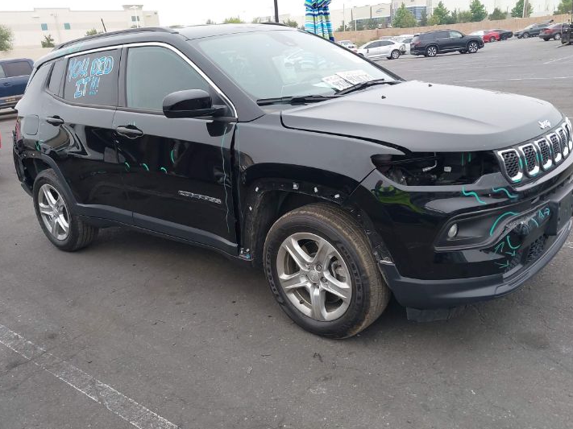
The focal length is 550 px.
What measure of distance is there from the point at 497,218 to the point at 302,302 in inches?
51.8

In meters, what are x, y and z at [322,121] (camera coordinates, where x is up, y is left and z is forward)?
(0.53, -0.21, 3.13)

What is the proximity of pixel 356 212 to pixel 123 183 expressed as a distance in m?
2.11

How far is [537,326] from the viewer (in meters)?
3.33

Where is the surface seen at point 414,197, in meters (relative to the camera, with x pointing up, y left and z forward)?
(0.09, -0.64, 2.78)

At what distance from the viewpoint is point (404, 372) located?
9.97 ft

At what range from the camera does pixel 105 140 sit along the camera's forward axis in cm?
432

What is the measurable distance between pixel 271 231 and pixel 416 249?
3.11 feet

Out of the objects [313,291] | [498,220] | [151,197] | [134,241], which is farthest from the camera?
[134,241]

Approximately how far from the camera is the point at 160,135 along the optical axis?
12.7 ft

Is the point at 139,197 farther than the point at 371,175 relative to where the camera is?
Yes

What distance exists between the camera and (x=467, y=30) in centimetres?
7579

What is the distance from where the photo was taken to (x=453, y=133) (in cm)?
280

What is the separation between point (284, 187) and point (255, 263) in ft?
2.17

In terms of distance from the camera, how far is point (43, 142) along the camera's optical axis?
4973mm

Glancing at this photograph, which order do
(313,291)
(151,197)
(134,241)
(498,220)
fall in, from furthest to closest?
(134,241), (151,197), (313,291), (498,220)

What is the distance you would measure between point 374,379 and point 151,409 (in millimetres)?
1195

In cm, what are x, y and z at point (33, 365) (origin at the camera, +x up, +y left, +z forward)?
(-93, 156, 340)

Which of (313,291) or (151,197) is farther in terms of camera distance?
(151,197)

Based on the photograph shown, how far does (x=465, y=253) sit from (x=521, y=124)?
0.81 meters

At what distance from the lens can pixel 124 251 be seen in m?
5.19

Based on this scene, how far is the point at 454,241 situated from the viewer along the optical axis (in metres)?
2.80

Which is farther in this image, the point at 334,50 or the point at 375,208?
the point at 334,50
